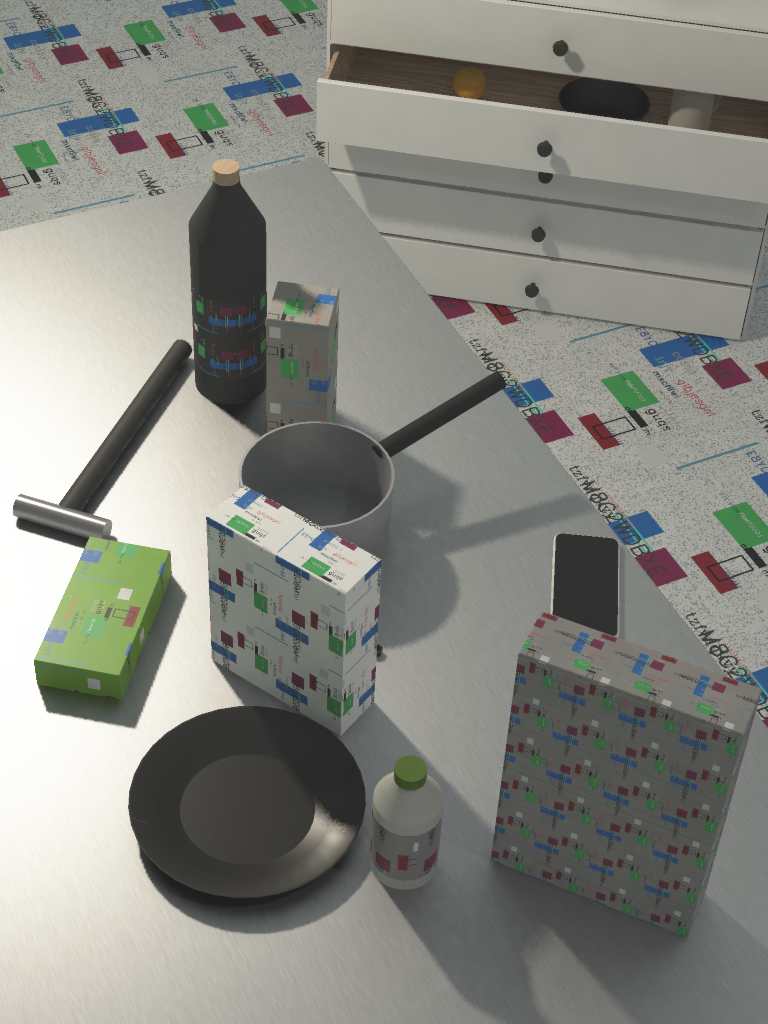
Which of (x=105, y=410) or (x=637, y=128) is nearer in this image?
(x=105, y=410)

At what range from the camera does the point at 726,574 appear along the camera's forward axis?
3.189 meters

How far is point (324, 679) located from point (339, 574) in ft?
0.456

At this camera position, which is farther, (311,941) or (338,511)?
(338,511)

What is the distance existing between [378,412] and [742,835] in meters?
0.707

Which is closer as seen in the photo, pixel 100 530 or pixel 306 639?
pixel 306 639

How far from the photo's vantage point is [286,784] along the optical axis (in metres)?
1.833

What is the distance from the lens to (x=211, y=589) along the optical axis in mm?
1872

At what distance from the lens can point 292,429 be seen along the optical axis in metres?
2.080

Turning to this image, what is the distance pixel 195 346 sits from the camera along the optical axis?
2.212 metres

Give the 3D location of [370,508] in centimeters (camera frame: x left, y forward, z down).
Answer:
(1.5, 211.7, -0.4)

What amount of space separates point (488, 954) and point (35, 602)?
24.97 inches

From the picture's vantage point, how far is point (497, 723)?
190.4 cm

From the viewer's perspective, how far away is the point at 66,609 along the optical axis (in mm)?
1942

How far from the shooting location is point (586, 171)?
10.834ft

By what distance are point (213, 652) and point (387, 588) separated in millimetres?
214

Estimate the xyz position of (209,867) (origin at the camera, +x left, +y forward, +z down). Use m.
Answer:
(0.165, 1.754, 0.336)
